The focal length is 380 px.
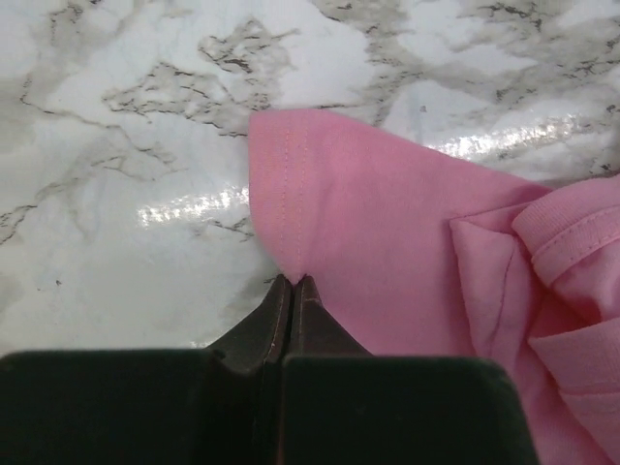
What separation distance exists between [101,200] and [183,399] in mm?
140

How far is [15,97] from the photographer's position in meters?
0.142

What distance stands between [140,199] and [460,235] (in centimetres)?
12.4

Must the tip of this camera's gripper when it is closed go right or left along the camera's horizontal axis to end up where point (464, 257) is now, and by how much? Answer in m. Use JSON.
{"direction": "right", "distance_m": 0.064}

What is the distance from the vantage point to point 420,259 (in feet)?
0.486

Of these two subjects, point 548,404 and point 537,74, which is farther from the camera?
point 548,404

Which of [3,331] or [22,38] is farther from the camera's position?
[3,331]

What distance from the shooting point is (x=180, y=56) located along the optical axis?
0.138m

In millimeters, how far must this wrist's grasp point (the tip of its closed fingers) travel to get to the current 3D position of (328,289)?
13

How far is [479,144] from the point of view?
0.142 meters

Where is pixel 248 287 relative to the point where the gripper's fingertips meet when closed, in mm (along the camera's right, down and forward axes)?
(-20, 2, 5)

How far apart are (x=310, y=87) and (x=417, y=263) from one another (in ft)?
0.257

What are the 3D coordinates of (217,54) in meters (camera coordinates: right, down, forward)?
(-0.035, -0.067, 0.138)

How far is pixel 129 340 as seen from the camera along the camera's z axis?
0.160 meters

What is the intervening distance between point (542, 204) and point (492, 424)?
12.6 cm

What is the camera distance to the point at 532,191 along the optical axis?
14.1 centimetres

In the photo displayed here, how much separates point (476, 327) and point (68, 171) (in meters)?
0.172

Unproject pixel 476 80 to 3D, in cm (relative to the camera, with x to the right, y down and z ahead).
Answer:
(6.0, -5.7, 13.7)

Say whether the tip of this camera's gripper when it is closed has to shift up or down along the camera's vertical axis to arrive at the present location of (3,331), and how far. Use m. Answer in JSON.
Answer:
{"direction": "down", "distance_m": 0.022}

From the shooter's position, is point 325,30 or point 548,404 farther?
point 548,404

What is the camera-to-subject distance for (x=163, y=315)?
6.19 inches

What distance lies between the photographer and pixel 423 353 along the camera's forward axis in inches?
6.23

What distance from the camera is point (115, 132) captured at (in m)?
0.144

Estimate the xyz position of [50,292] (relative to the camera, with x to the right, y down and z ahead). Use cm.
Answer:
(-10.9, 2.3, 15.6)

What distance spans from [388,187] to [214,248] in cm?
7.2
